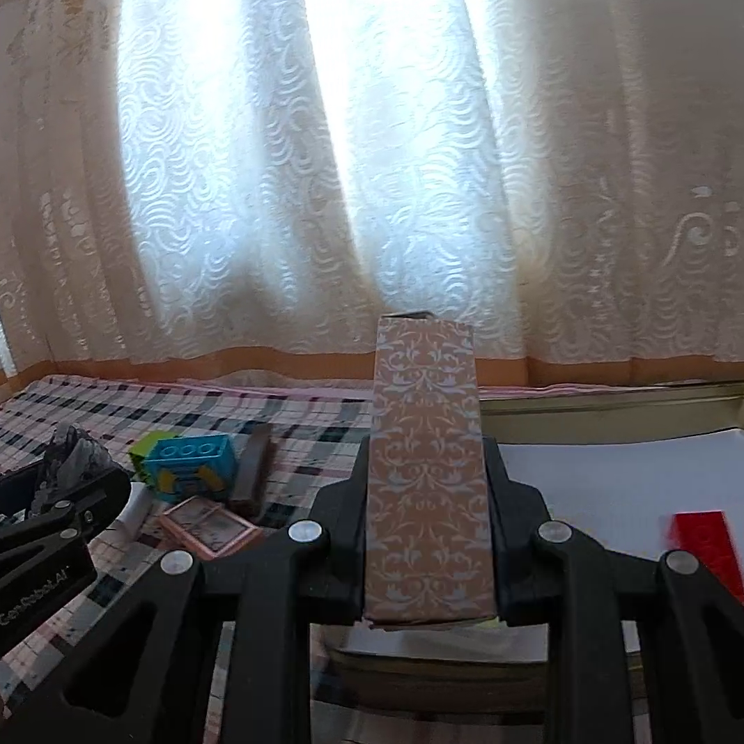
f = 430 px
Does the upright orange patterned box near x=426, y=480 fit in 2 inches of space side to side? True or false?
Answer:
true
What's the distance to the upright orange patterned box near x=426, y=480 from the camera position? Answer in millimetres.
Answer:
Depth: 86 millimetres.
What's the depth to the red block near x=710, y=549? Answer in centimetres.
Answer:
16.0 centimetres, roughly.
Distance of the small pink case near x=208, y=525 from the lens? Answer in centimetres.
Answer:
I'd estimate 22.6 centimetres.
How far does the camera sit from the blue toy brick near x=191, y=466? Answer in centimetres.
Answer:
I'd say 25.7 centimetres.
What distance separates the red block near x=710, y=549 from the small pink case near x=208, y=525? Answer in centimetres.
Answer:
Straight line: 28.7 centimetres.
